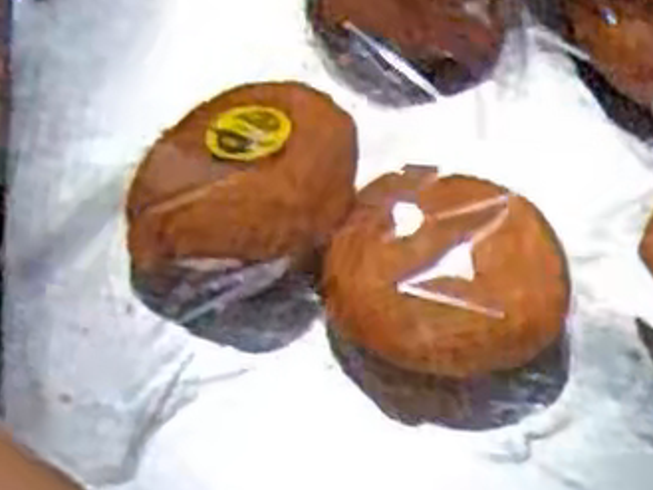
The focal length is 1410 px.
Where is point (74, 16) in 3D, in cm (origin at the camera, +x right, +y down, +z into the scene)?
(-12.3, -11.2, 68.2)

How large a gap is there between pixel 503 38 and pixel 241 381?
19.9cm

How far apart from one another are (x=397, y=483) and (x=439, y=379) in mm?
45

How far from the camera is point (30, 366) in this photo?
59.7 centimetres

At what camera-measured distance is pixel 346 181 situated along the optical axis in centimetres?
57.9

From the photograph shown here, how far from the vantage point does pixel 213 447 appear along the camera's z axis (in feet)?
1.895

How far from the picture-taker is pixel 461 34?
2.123ft

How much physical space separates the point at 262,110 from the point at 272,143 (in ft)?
0.053

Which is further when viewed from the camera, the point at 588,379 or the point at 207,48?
the point at 207,48

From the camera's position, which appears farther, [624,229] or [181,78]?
[181,78]

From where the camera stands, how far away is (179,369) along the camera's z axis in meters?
0.588

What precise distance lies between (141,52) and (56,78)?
0.140 ft

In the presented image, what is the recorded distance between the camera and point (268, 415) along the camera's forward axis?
57.7cm

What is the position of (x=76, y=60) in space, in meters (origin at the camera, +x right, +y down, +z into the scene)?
(-0.120, -0.089, 0.669)

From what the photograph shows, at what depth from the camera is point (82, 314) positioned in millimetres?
603

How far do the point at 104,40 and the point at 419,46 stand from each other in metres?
0.152

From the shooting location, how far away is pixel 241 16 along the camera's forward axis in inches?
26.72

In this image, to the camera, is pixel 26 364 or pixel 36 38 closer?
pixel 26 364

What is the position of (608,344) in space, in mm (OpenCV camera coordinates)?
(113, 40, 578)

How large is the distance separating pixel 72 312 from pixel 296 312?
100mm

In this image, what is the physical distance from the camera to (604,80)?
24.97 inches
